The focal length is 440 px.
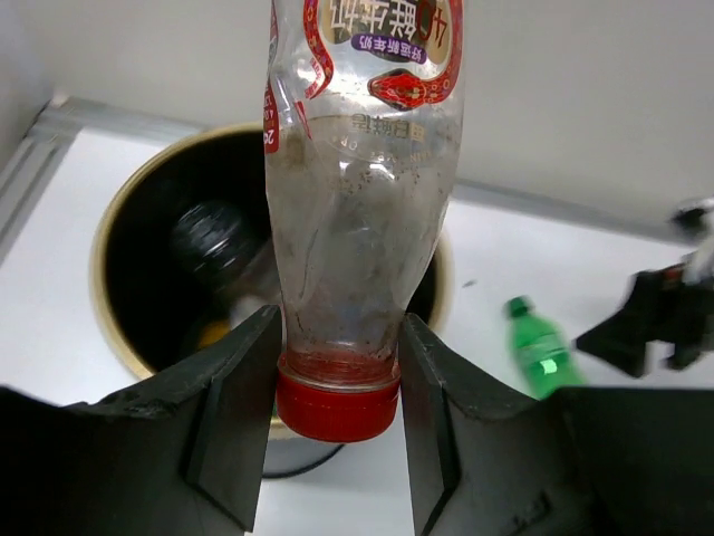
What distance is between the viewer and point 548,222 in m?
0.703

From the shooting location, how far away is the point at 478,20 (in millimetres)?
493

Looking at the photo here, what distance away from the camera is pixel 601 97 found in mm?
559

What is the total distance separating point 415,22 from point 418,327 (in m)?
0.084

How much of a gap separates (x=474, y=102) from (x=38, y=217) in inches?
22.69

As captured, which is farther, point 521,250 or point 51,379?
point 521,250

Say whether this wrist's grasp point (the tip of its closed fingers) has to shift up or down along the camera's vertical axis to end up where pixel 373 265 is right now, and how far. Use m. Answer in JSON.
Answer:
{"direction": "up", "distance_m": 0.019}

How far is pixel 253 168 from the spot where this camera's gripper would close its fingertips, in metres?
0.236

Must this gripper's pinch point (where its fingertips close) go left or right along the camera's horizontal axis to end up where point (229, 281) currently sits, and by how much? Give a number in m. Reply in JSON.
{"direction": "left", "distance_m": 0.095}

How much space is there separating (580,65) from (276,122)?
1.767 feet

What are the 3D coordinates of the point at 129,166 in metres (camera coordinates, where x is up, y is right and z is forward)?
(0.145, -0.312, 0.599)

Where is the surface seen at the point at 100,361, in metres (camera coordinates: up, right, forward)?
(-0.096, -0.276, 0.468)

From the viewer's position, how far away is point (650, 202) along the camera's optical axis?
2.331ft

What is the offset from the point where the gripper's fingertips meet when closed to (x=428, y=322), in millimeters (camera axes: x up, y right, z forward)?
(-15, 52, 129)

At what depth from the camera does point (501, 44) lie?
51.2 centimetres

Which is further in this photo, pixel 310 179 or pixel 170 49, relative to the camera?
pixel 170 49

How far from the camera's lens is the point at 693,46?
49.2cm

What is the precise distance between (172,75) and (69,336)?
36.6 cm

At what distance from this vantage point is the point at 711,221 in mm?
385

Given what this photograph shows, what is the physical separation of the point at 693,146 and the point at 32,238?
876mm

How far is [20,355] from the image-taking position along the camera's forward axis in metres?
0.456

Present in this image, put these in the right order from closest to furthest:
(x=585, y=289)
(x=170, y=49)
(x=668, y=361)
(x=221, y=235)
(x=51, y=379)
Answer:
(x=221, y=235), (x=668, y=361), (x=51, y=379), (x=170, y=49), (x=585, y=289)

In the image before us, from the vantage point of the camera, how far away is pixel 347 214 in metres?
0.121

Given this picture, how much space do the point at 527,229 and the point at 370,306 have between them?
621mm

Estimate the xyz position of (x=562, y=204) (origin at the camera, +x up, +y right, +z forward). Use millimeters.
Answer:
(112, 344, 730)

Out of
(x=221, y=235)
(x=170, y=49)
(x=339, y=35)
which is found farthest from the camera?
(x=170, y=49)

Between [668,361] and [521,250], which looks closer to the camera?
[668,361]
